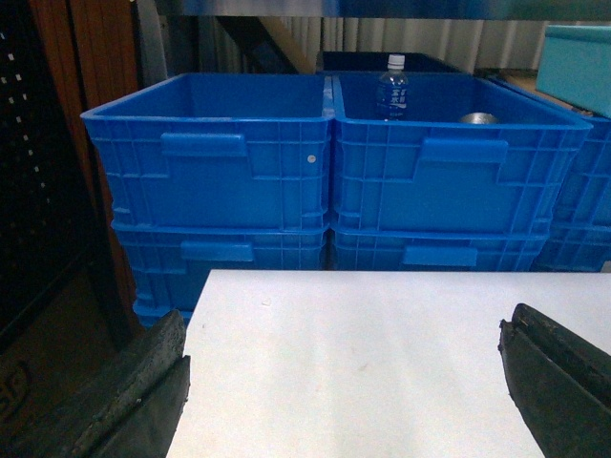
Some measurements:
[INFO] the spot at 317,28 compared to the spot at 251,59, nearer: The spot at 251,59
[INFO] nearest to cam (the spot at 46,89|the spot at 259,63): The spot at 46,89
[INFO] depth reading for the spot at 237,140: 18.0 inches
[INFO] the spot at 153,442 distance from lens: 3.4 inches
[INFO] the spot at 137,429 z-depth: 3.1 inches
